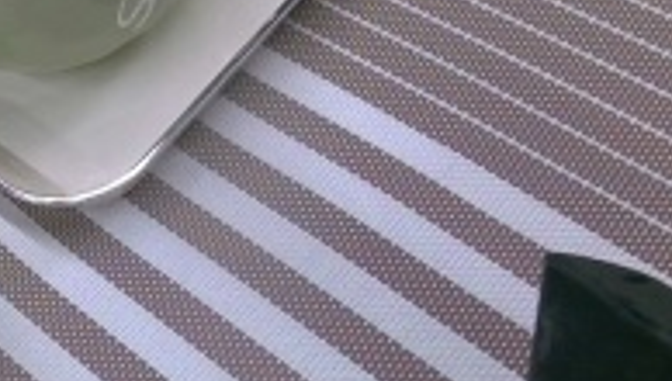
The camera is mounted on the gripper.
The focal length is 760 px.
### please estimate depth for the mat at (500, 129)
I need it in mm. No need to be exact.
232 millimetres

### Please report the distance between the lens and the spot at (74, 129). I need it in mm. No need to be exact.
227 millimetres

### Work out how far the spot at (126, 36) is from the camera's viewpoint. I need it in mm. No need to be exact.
221 millimetres

